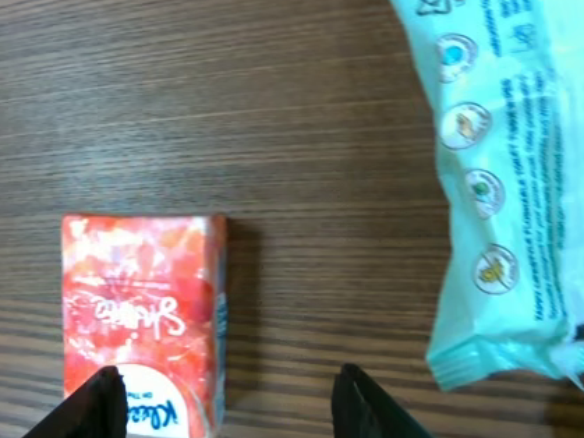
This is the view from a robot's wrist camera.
Prompt: Would you say the red packet at (145, 311) is less than 3 centimeters from the gripper's fingertips? (Y/N)
Response: N

Prompt: How far laterally do the gripper fingers have to travel to be aligned with the teal packet at (530, 46)? Report lengths in centimetres. Roughly is fine. Count left as positive.
Response: -7

Prompt: Compute the distance along the gripper's forward axis from the finger tips to the teal packet at (530, 46). Report lengths in centimetres. Roughly is fine.
Response: 5

Prompt: Give the vertical distance between the gripper's pointing direction and the teal packet at (530, 46) in the hand-mounted camera view. Report lengths in centimetres. Roughly is fine. Positive means down.
Response: -6

